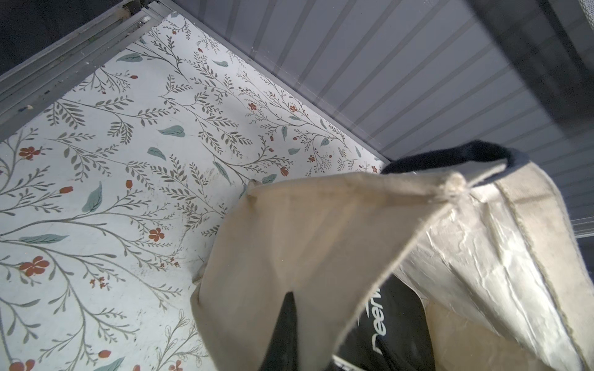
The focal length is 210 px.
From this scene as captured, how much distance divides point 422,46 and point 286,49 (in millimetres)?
255

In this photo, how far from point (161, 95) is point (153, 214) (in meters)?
0.169

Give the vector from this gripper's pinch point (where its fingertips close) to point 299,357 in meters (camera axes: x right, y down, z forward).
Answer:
(0.001, -0.002, -0.033)

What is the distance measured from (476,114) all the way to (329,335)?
562mm

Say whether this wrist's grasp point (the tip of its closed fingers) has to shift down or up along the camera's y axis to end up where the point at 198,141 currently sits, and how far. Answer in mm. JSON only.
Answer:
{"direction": "up", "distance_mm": 110}

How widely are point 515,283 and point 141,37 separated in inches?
20.29

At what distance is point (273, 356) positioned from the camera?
0.061 meters

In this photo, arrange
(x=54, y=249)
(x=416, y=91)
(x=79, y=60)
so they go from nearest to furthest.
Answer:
(x=54, y=249)
(x=79, y=60)
(x=416, y=91)

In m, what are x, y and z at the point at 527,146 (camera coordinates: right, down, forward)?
(0.528, -0.083, 0.475)

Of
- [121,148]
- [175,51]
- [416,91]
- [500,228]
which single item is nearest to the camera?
[500,228]

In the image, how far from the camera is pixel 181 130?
0.983 ft

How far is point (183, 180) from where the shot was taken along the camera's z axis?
0.907 feet

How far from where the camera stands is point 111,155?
0.807 feet

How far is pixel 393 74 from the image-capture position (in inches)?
16.45

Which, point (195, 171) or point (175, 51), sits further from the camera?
point (175, 51)

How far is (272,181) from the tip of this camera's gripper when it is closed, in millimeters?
264

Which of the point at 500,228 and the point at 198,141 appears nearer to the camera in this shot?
the point at 500,228

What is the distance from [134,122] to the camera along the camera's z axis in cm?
27.1

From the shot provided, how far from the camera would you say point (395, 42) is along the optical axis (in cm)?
37.6

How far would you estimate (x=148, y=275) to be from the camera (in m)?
0.223

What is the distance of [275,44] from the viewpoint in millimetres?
427

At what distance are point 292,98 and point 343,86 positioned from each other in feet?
0.379

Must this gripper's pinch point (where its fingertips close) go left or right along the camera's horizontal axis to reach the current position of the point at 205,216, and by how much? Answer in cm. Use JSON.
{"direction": "left", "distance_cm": 12.0}

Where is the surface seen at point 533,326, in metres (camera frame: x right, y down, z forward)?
(0.161, 0.090, 0.141)

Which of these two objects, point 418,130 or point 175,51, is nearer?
point 175,51

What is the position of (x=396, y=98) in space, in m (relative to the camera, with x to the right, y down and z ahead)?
(0.216, -0.176, 0.454)

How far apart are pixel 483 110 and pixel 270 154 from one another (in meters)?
0.452
